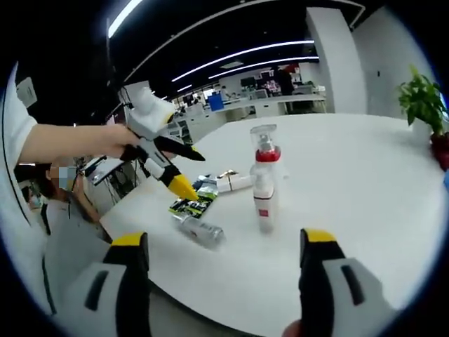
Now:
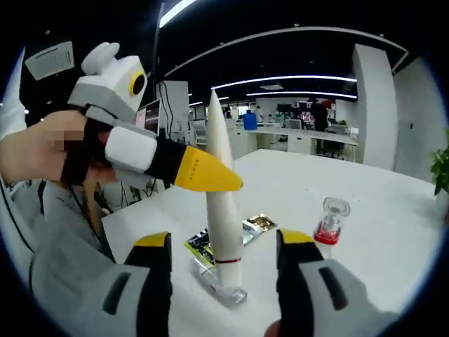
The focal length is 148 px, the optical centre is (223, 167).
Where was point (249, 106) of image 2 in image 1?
[213, 88]
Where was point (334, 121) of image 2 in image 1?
[300, 83]
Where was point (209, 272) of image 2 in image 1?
[189, 219]
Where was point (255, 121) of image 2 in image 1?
[221, 101]
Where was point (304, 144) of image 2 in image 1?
[271, 110]
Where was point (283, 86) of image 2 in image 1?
[242, 62]
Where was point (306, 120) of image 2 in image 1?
[272, 88]
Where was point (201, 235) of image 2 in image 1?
[181, 199]
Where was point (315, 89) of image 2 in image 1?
[275, 57]
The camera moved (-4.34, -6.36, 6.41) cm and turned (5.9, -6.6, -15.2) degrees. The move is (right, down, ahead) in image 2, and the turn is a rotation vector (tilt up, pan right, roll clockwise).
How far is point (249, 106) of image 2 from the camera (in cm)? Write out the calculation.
In image 1: (213, 88)
Lens distortion: too large to triangulate
Depth by eye ≈ 525.1 cm
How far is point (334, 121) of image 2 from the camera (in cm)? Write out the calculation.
In image 1: (300, 83)
Lens distortion: too large to triangulate
Depth by eye ≈ 414.3 cm
